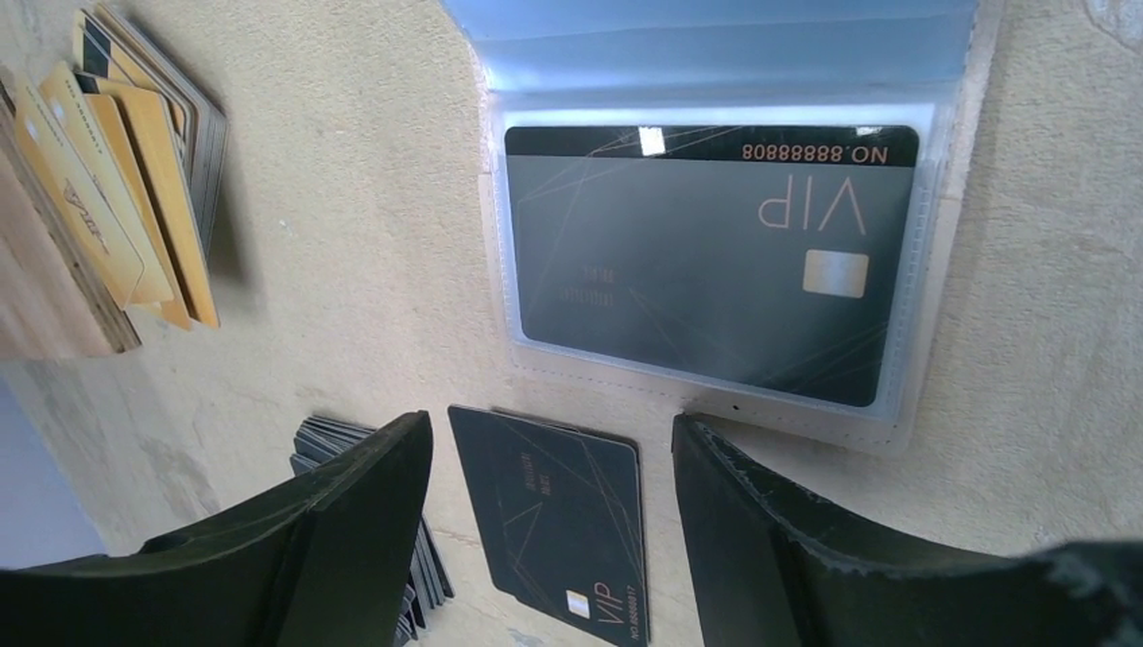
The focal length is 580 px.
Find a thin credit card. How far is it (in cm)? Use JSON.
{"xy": [708, 236], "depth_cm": 11.9}
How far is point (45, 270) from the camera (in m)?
0.298
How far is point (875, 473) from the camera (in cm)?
13.3
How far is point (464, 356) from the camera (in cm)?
18.5
